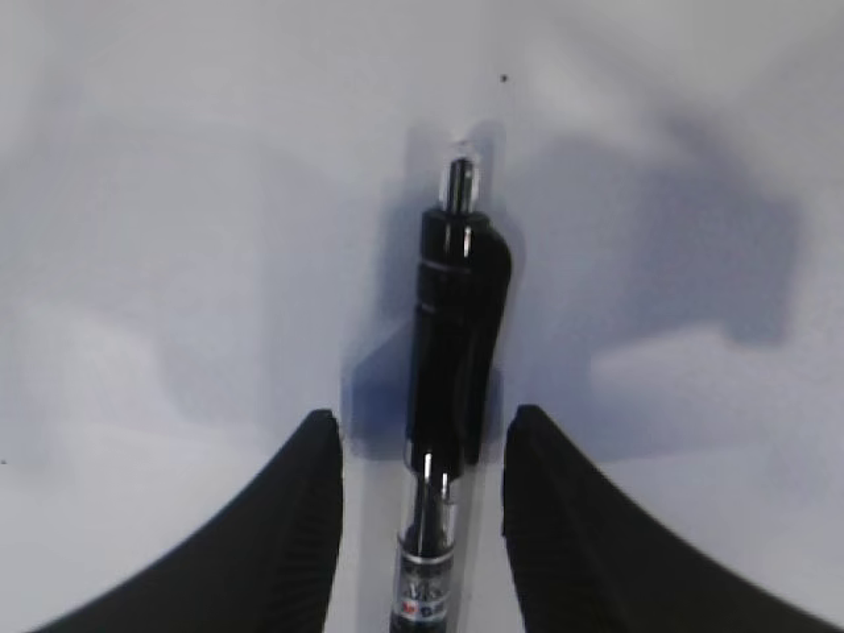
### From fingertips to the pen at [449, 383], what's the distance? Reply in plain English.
The gap from the gripper tips to the pen at [449, 383] is around 14 mm.

